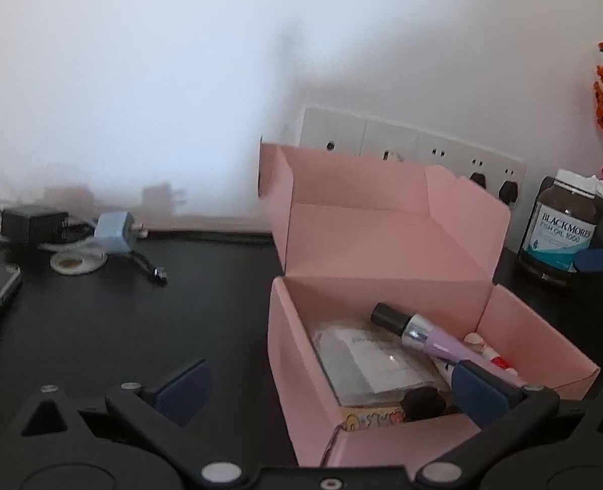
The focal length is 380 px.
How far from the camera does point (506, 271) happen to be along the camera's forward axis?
47.9 cm

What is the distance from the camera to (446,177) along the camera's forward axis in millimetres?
337

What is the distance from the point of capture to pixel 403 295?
247 mm

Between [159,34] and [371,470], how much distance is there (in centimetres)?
44.7

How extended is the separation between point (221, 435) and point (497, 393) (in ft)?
0.453

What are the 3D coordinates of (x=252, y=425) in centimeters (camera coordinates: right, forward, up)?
(-2.8, 18.3, -9.5)

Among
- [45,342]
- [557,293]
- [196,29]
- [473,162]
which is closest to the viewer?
[45,342]

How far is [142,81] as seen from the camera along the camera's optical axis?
0.373 meters

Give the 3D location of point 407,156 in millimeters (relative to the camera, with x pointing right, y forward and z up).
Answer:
(147, 507, 127)

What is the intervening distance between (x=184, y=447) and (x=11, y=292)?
0.272 meters

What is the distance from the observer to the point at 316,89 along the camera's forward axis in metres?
0.441

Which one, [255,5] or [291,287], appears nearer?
[291,287]

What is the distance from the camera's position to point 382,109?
18.77 inches

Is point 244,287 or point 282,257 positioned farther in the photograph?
point 244,287

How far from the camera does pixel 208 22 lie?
0.370 m

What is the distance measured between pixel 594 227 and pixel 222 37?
55.2cm

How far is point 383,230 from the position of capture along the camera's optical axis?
0.990 ft

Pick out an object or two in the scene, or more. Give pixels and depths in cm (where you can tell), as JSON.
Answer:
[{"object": "supplement bottle", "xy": [559, 229], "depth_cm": 42.8}, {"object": "pink box", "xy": [310, 348]}, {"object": "black counter", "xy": [128, 327], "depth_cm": 24.1}, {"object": "lilac tube", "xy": [424, 342], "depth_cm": 21.2}]
